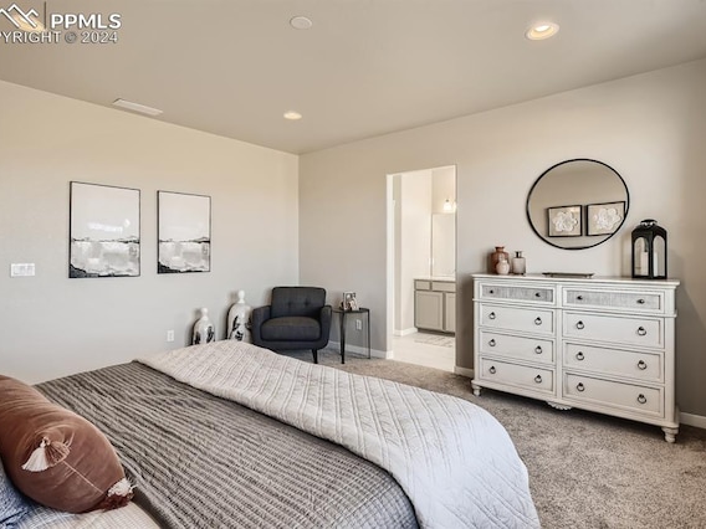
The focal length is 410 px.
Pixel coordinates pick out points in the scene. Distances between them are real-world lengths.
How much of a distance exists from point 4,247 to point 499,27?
161 inches

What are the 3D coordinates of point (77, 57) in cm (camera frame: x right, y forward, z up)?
(-195, 298, 147)

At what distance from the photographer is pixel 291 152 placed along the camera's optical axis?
5.67m

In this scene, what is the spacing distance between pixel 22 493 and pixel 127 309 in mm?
3431

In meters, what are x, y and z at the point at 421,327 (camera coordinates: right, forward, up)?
(1.11, 6.58, -1.00)

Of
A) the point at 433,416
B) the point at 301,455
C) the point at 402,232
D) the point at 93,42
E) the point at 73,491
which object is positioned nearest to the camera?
the point at 73,491

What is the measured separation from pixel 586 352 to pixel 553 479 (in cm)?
115

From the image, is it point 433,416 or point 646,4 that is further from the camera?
point 646,4

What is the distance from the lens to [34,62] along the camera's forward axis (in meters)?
3.08

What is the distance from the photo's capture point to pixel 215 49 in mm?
2837

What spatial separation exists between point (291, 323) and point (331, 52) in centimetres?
276

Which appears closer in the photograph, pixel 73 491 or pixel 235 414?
pixel 73 491

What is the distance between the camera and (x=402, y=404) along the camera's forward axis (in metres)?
1.66

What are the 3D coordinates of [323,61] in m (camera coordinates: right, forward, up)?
(-0.21, 3.01, 1.48)

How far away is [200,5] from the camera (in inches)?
92.9

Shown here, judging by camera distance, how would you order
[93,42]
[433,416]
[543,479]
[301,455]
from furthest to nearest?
[93,42]
[543,479]
[433,416]
[301,455]

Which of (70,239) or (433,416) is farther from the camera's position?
(70,239)

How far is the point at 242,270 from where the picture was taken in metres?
5.22

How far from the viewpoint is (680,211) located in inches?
120

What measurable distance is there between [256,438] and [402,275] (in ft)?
16.3

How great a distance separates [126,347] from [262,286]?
5.73ft

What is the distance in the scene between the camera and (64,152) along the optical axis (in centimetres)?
377

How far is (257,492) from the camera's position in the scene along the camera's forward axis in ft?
3.65
